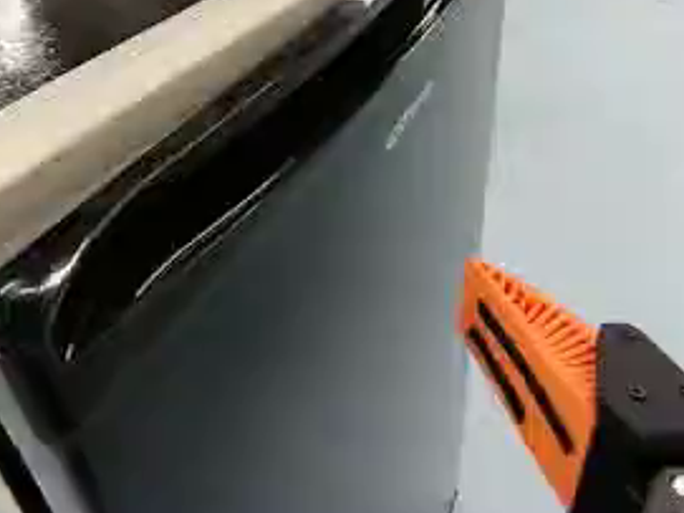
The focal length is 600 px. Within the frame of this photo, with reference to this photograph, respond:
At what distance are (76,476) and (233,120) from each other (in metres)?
0.13

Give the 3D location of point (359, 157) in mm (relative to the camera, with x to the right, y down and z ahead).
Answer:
(8, -48, 290)

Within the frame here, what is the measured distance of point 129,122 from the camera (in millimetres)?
207

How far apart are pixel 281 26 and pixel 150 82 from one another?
82mm

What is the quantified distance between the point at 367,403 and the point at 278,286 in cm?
18.4

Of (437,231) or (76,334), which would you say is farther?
(437,231)

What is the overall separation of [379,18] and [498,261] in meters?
1.07

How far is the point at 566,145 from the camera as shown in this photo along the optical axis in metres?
1.63

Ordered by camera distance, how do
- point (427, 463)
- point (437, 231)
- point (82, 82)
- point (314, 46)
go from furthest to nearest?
point (427, 463) > point (437, 231) > point (314, 46) > point (82, 82)

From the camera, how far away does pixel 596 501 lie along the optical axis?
0.14 meters

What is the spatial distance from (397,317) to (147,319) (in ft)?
0.86

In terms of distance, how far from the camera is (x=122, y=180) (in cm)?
18.8

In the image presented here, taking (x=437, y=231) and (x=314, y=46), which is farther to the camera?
(x=437, y=231)

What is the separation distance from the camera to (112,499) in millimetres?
200

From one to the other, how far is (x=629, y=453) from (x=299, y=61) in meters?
0.19

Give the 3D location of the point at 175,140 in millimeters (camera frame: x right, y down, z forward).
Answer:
(-59, -41, 207)

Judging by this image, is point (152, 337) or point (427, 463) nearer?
point (152, 337)

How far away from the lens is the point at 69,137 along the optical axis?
7.48 inches

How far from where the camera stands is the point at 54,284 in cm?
15.5

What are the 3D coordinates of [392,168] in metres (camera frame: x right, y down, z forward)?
(0.027, -0.049, 0.336)

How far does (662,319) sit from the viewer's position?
1.22 metres

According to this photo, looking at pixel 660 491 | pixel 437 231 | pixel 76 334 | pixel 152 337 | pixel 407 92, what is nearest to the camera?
pixel 660 491

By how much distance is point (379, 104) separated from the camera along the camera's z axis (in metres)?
0.29
